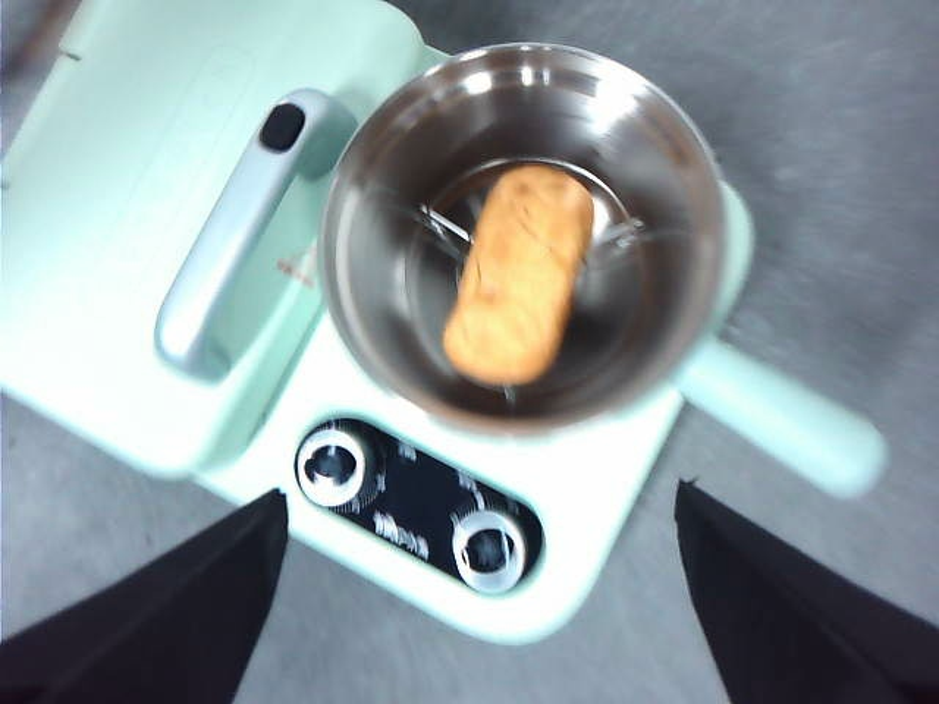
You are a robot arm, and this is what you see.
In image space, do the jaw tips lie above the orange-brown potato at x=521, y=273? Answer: no
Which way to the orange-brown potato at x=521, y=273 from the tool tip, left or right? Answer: right
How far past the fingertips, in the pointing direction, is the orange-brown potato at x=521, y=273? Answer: about 0.140 metres
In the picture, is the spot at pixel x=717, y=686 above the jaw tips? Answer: no
